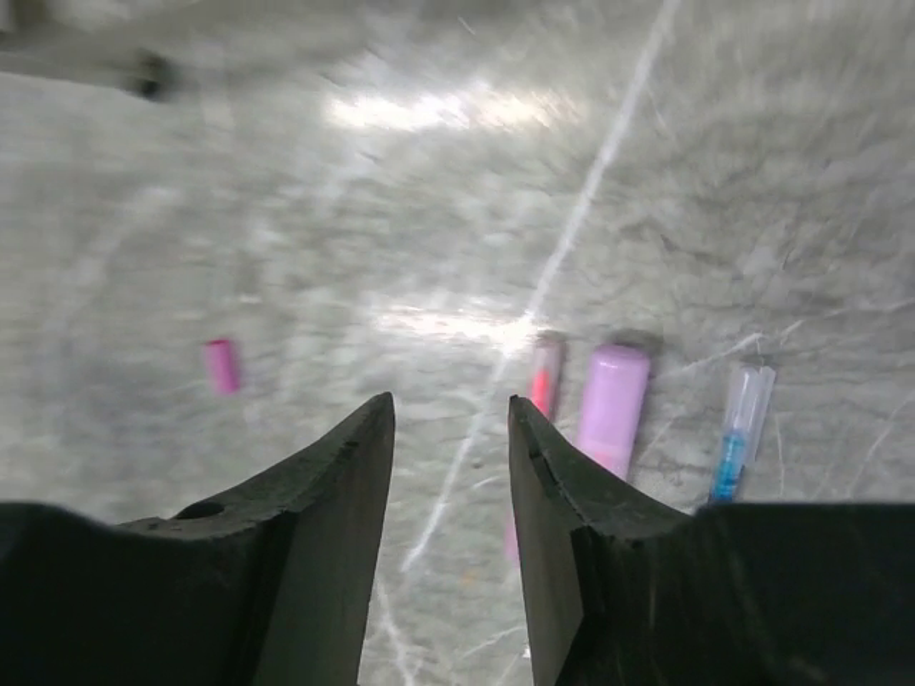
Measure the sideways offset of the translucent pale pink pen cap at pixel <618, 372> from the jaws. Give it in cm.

6.4 centimetres right to line up with the translucent pale pink pen cap at pixel <618, 372>.

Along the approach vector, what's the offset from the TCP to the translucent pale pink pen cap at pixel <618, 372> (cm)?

That'd be 5.2 centimetres.

